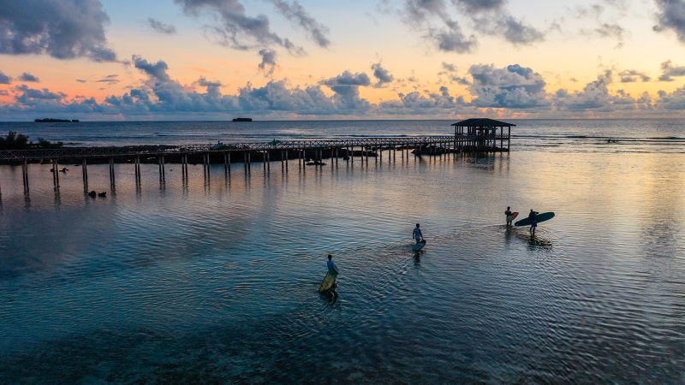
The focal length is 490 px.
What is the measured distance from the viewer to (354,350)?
48.0ft

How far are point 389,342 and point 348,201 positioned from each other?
84.9 feet

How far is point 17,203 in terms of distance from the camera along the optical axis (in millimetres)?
41156

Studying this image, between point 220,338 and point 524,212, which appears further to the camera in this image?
point 524,212

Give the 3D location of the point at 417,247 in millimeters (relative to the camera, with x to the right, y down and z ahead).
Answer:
(3778, 2785, 24547)

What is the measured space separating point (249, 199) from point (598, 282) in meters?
29.0

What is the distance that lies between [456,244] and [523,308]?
889 centimetres

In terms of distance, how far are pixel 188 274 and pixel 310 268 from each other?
17.6ft

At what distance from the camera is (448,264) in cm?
2256

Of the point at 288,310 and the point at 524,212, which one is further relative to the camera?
the point at 524,212

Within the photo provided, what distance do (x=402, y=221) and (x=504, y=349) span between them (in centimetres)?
1789

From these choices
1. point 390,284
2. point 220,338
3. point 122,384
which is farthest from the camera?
point 390,284

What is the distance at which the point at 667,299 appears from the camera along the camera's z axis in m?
18.2

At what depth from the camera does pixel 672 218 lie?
32656 millimetres

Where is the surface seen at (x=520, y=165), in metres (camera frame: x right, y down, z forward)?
(26.64, -4.04, 73.00)

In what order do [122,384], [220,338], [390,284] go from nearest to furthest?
[122,384] → [220,338] → [390,284]

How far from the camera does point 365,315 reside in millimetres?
17062

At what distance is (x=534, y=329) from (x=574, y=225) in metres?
17.2

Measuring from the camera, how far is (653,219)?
32.3 meters

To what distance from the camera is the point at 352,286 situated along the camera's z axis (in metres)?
19.8

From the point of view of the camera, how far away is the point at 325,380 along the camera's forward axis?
516 inches

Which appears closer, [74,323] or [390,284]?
[74,323]

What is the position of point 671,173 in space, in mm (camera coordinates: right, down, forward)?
(40850, -2390, 60406)
